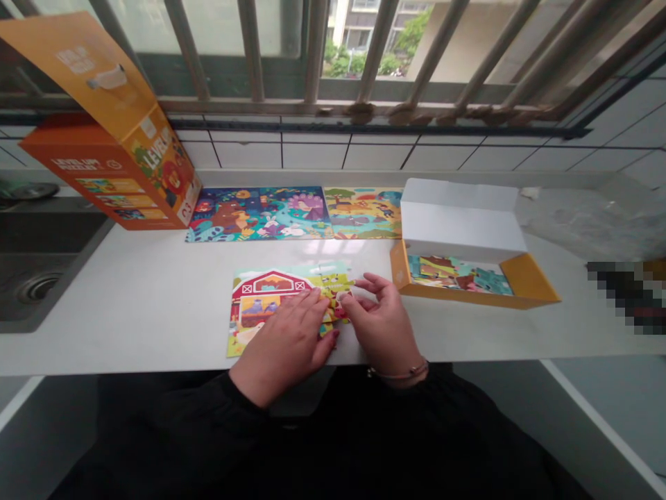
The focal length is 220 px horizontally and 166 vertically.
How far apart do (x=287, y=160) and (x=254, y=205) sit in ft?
0.53

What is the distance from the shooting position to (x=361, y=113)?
1.493 ft

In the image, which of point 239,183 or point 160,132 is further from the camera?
point 239,183

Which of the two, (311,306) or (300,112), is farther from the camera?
(300,112)

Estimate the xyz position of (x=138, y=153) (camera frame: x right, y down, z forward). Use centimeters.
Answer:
(-27.9, -18.5, 28.2)

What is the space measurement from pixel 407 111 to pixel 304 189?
289 mm

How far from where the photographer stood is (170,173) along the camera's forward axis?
1.210 feet

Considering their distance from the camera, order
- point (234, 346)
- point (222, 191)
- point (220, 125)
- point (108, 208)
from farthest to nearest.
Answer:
1. point (222, 191)
2. point (220, 125)
3. point (108, 208)
4. point (234, 346)

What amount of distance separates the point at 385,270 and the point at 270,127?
44.9 centimetres

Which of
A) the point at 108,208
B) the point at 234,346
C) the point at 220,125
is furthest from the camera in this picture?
the point at 220,125

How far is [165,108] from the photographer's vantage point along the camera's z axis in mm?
382

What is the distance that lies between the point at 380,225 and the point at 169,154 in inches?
18.31

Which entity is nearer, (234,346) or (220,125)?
(234,346)

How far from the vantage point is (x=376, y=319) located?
0.945 ft

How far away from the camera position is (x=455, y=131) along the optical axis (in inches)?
20.78

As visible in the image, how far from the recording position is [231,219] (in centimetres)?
47.1

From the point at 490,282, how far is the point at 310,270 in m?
0.33

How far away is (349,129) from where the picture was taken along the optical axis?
478mm

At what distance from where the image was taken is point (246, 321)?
329 millimetres

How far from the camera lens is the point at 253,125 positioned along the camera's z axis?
0.43 meters

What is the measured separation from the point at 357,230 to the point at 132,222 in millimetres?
464

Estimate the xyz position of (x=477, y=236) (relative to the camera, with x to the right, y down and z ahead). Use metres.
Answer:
(0.275, -0.036, 0.481)

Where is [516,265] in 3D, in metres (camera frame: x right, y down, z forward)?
(0.330, 0.038, 0.464)
